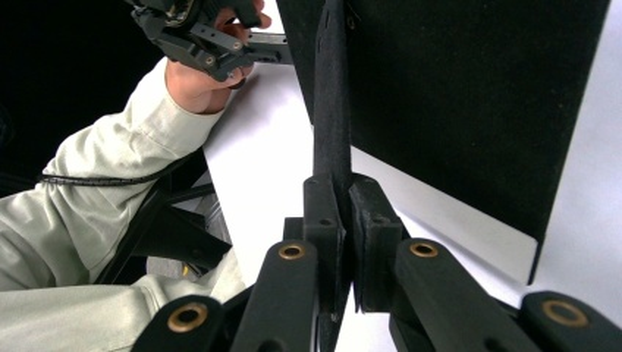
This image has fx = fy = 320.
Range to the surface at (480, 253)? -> 6.0 inches
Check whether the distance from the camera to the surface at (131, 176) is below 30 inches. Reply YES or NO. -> YES
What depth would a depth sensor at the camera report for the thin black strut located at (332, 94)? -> 3.9 inches
